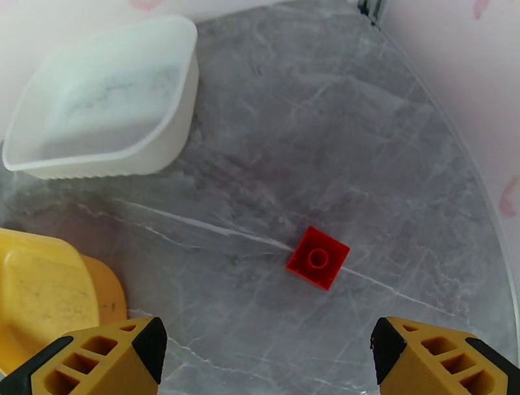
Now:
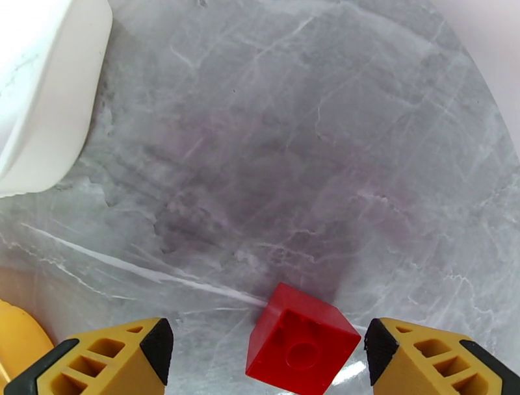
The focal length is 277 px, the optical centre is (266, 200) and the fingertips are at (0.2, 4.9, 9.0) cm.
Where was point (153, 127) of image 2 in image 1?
[231, 145]
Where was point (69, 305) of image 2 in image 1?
[149, 255]
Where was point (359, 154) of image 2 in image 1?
[351, 167]
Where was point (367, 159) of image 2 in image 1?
[356, 170]
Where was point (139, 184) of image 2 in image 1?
[220, 177]
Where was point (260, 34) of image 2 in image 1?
[295, 97]
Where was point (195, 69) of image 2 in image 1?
[256, 114]
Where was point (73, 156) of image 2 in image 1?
[173, 157]
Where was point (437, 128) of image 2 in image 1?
[403, 153]
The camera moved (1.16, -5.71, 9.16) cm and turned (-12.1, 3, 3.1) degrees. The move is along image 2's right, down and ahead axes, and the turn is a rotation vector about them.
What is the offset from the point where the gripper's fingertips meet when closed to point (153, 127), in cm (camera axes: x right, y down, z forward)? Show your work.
In image 1: (231, 145)
Lens distortion: too large to triangulate
Depth by eye ≈ 13.2 cm
Right of the camera ≈ -5.9 cm
Down from the camera ≈ -3.8 cm
Offset = (right, down, depth) - fingertips = (-5.9, -3.8, 13.2) - (0.2, 4.9, 9.0) = (-6.1, -8.7, 4.2) cm
Between the fingers? no
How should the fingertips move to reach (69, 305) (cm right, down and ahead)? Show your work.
In image 1: (149, 255)
Lens distortion: too large to triangulate
Depth by eye ≈ 12.5 cm
Right of the camera ≈ -12.2 cm
Down from the camera ≈ 6.5 cm
Offset = (right, down, depth) - fingertips = (-12.2, 6.5, 12.5) - (0.2, 4.9, 9.0) = (-12.4, 1.6, 3.5) cm
Between the fingers? no
